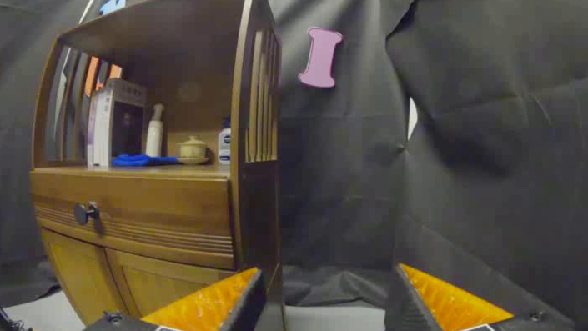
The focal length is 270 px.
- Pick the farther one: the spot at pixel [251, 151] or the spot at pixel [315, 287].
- The spot at pixel [315, 287] sits farther back.
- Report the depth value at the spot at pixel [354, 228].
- Close to 98.1 centimeters.
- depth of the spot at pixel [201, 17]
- It's roughly 45.3 centimeters from the lens.
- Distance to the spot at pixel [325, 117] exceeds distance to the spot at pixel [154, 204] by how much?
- I'd say 63.6 centimeters.
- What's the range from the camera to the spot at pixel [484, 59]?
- Its depth is about 40.6 centimeters.
